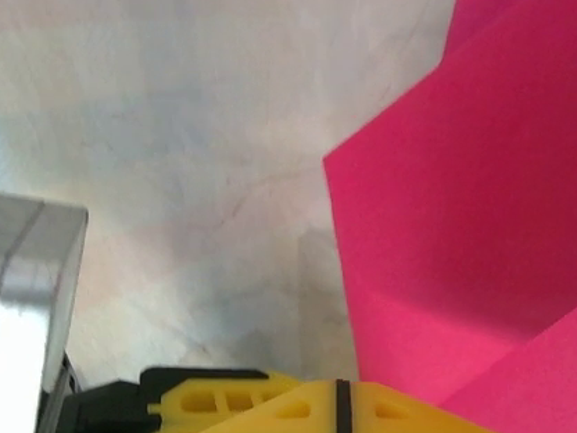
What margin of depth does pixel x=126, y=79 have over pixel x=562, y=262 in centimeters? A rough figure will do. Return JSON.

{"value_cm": 12}

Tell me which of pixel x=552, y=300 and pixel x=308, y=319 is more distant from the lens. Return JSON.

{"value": "pixel x=308, y=319"}

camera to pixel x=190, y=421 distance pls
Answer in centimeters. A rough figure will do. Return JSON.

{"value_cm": 15}

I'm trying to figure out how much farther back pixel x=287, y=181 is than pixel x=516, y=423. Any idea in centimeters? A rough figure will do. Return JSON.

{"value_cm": 4}

